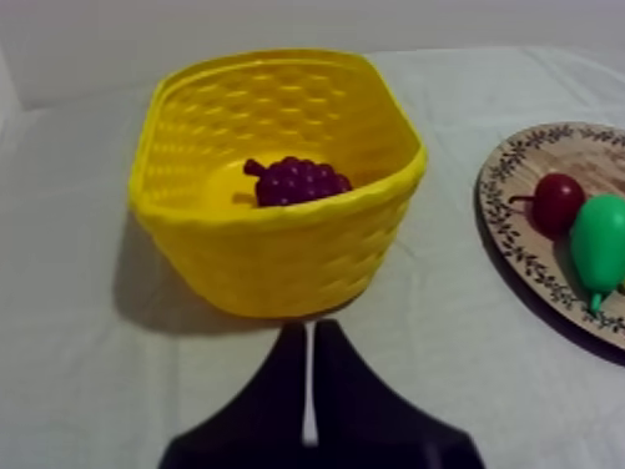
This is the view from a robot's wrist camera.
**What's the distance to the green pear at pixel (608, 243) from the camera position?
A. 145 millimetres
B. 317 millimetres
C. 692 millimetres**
B

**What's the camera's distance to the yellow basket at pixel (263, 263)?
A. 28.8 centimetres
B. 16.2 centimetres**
A

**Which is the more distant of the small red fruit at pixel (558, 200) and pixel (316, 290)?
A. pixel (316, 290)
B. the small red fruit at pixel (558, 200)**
B

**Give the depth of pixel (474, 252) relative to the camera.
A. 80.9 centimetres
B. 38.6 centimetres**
B

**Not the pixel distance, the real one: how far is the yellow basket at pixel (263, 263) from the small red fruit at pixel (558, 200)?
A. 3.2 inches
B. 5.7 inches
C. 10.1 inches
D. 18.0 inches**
C

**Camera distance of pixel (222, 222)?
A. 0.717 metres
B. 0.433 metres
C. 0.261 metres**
C

